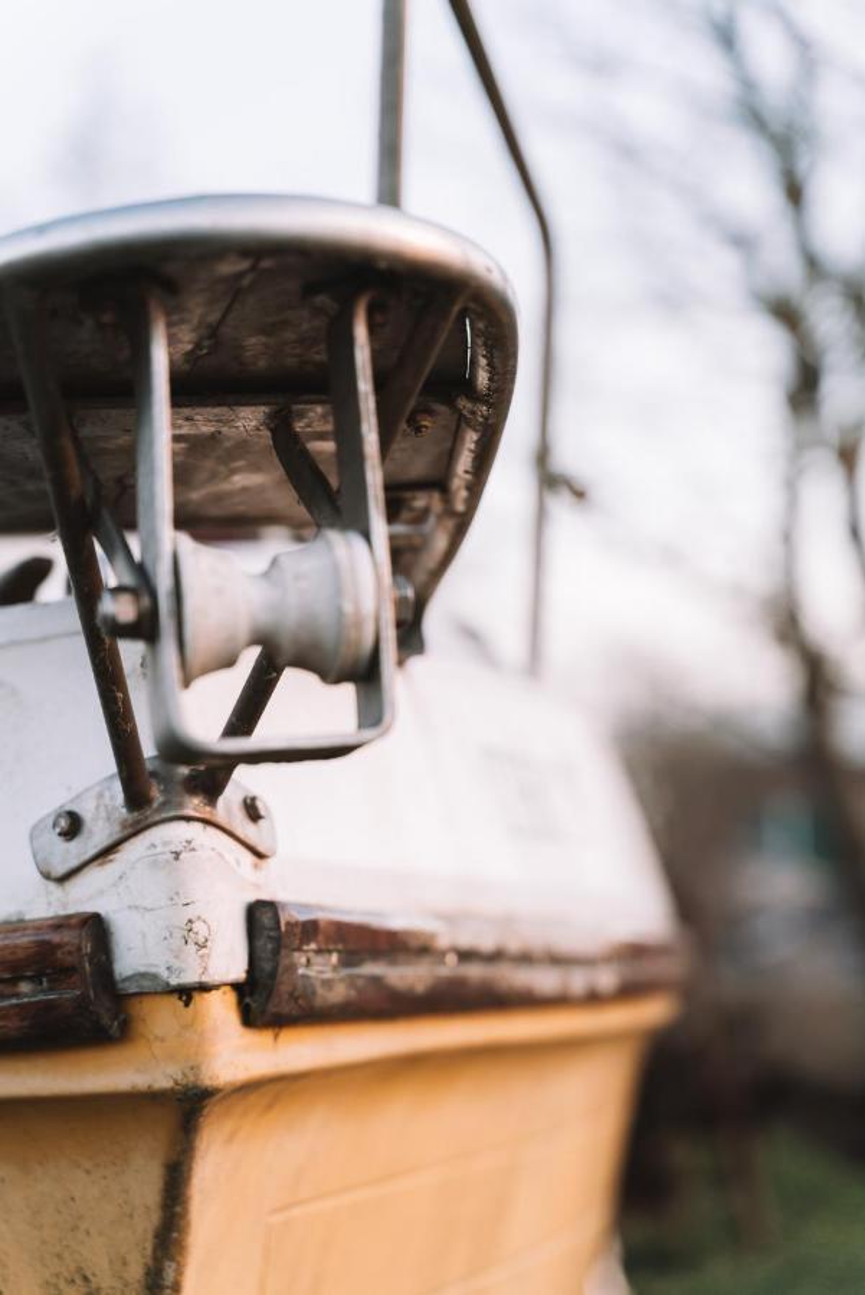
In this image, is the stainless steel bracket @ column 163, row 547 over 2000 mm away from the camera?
Nope.

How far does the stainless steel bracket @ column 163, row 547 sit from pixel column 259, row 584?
Just about 42 mm.

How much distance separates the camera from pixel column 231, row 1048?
The camera is 995 mm from pixel column 231, row 1048.

